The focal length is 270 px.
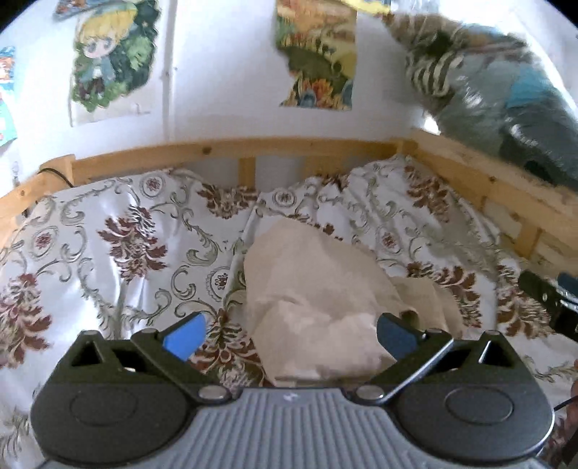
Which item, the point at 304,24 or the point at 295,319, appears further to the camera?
the point at 304,24

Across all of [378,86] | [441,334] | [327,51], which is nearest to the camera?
[441,334]

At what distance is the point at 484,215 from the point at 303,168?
533 millimetres

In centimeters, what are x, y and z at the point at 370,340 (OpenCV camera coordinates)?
(8.2, 9.4, 25.7)

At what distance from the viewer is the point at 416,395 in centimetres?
5.4

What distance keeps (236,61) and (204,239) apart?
0.491 metres

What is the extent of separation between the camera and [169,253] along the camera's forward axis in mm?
473

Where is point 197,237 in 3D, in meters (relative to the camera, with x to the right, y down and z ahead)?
(-0.193, -0.023, 0.526)

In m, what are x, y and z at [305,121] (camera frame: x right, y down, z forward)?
(0.043, -0.379, 0.731)

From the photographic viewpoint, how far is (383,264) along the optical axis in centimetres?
51.5

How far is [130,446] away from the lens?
0.035 metres

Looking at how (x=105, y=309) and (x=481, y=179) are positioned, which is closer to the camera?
(x=105, y=309)

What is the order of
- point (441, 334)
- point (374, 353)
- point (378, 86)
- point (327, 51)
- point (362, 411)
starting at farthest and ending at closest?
point (378, 86), point (327, 51), point (374, 353), point (441, 334), point (362, 411)

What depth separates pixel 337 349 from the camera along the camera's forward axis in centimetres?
24.8

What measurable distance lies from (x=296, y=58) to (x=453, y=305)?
2.385ft

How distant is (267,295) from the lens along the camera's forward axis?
1.078ft

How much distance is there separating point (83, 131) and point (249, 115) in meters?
0.478

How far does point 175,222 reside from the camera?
0.524 m

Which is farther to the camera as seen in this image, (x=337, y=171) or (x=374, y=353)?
(x=337, y=171)

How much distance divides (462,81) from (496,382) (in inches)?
27.86

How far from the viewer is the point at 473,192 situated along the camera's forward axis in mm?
592

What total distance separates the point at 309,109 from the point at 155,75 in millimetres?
454

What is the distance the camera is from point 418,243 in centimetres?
53.9
